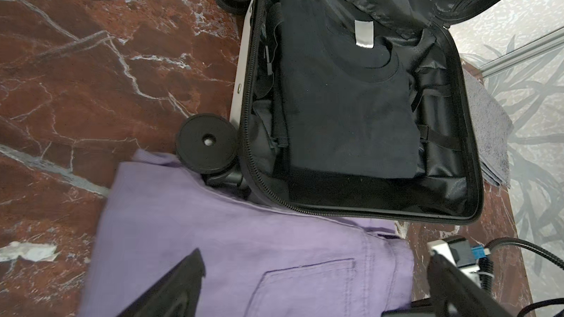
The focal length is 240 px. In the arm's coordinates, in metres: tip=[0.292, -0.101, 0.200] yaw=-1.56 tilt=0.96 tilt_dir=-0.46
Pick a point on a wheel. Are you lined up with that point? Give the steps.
Wheel: at (206, 142)
Spot straight below the gripper: (211, 243)
Gap right in the image ≈ -0.025 m
Gap up in the image ≈ 0.087 m
Image right, in the arm's axes = (cos(yaw), sin(yaw)) = (cos(-1.56), sin(-1.56)) = (0.011, -1.000)
Image up, in the arm's axes = (-sin(yaw), cos(yaw)) = (1.000, 0.011)
Move = gap right × image right + gap up × image up = -0.025 × (0.011, -1.000) + 0.087 × (1.000, 0.011) = (0.087, 0.026) m
Goal = tip + move = (0.292, -0.101) + (0.087, 0.026) = (0.379, -0.075) m
Length of the move = √(0.087² + 0.026²) = 0.091 m
Lined up (within 0.02 m)? 0.091 ≥ 0.02, so no
